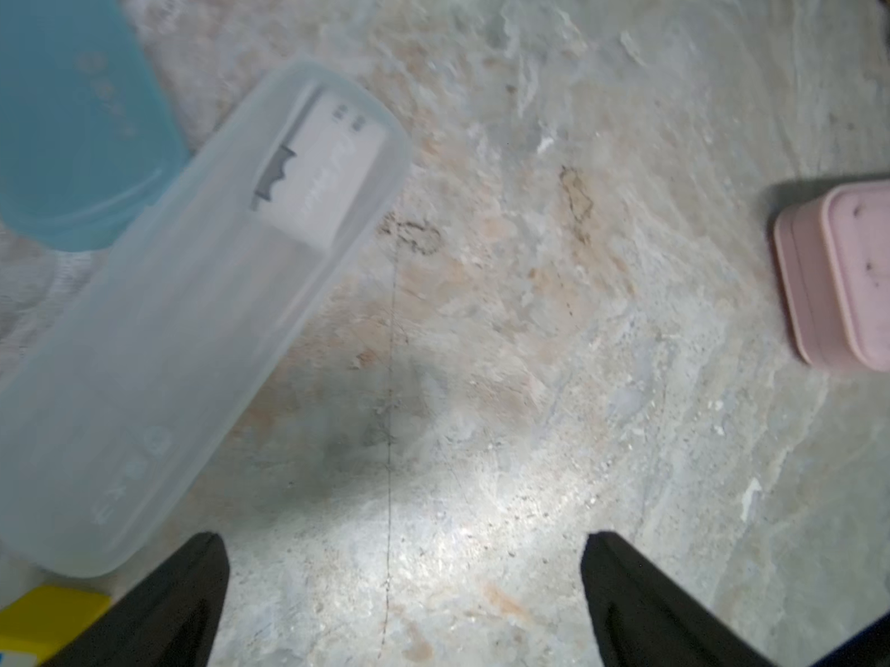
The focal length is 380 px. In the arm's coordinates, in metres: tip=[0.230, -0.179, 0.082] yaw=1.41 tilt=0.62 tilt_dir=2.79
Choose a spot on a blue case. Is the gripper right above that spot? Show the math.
Blue case: pixel (38, 68)
Spot straight below the gripper: (383, 475)
Error right in the picture ≈ -0.146 m
Error up in the picture ≈ 0.162 m
Picture right, in the arm's axes = (cos(yaw), sin(yaw)) = (cos(1.41), sin(1.41)) = (0.160, 0.987)
Picture up, in the arm's axes = (-sin(yaw), cos(yaw)) = (-0.987, 0.160)
Move = error right × picture right + error up × picture up = -0.146 × (0.160, 0.987) + 0.162 × (-0.987, 0.160) = (-0.183, -0.118) m
Goal = tip + move = (0.230, -0.179) + (-0.183, -0.118) = (0.047, -0.297) m
Distance to move = √((-0.183)² + (-0.118)²) = 0.218 m
Lined up (within 0.02 m)? 0.218 ≥ 0.02, so no
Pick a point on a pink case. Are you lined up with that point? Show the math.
Pink case: pixel (826, 238)
Spot straight below the gripper: (383, 475)
Error right in the picture ≈ 0.218 m
Error up in the picture ≈ 0.106 m
Picture right, in the arm's axes = (cos(yaw), sin(yaw)) = (cos(1.41), sin(1.41)) = (0.160, 0.987)
Picture up, in the arm's axes = (-sin(yaw), cos(yaw)) = (-0.987, 0.160)
Move = error right × picture right + error up × picture up = 0.218 × (0.160, 0.987) + 0.106 × (-0.987, 0.160) = (-0.070, 0.232) m
Goal = tip + move = (0.230, -0.179) + (-0.070, 0.232) = (0.160, 0.053) m
Distance to move = √((-0.070)² + 0.232²) = 0.242 m
Lined up (within 0.02 m)? 0.242 ≥ 0.02, so no
